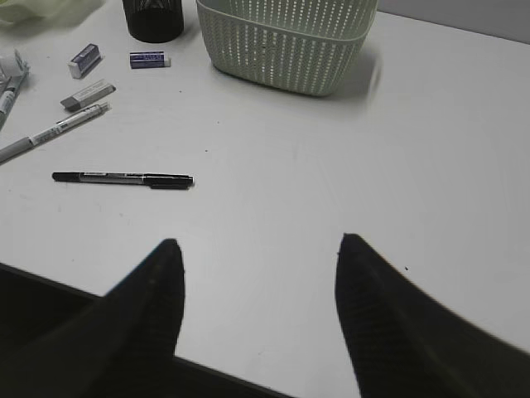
**Question:** Measure how far the grey pen at x=91, y=112 is from the gripper's fingertips.
**Answer:** ~402 millimetres

**Question:** What's the approach distance from the fingertips to the basket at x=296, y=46?
**Answer:** ~372 millimetres

**Question:** If you want to line up with the black pen at x=157, y=182, is it a left or a right move?
**Answer:** left

**Question:** To get my fingers lined up with the basket, which way and how far do I move sideways?
**Answer:** right by 44 millimetres

**Question:** Teleop check — nudging the hand 100 millimetres forward, would it still be short of the black pen at x=157, y=182? Reply YES or NO.
**Answer:** YES

